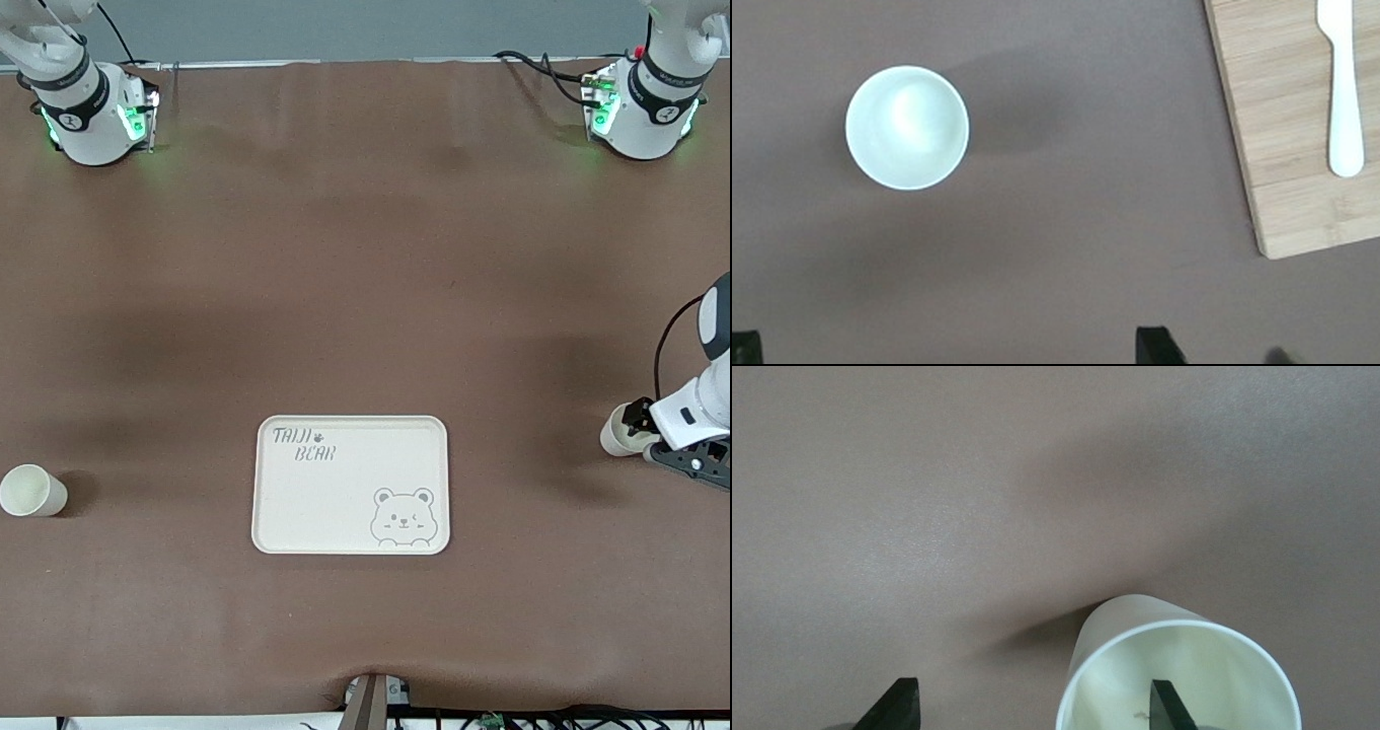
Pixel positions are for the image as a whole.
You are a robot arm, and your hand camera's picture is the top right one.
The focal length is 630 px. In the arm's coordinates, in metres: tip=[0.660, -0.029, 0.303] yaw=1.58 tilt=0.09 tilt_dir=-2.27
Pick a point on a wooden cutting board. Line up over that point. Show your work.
Wooden cutting board: pixel (1281, 156)
Going straight down, the gripper lands at: (1000, 165)
Error right in the image ≈ 0.197 m
Error up in the image ≈ 0.008 m
Image right, in the arm's axes = (cos(yaw), sin(yaw)) = (cos(1.58), sin(1.58)) = (-0.009, 1.000)
Image up, in the arm's axes = (-sin(yaw), cos(yaw)) = (-1.000, -0.009)
Move = error right * image right + error up * image up = 0.197 * (-0.009, 1.000) + 0.008 * (-1.000, -0.009) = (-0.010, 0.197) m
New position = tip + move = (0.660, -0.029) + (-0.010, 0.197) = (0.650, 0.168) m
Length of the move = sqrt((-0.010)^2 + 0.197^2) = 0.197 m
Lined up before the move (within 0.02 m)? 0.197 >= 0.02, so no
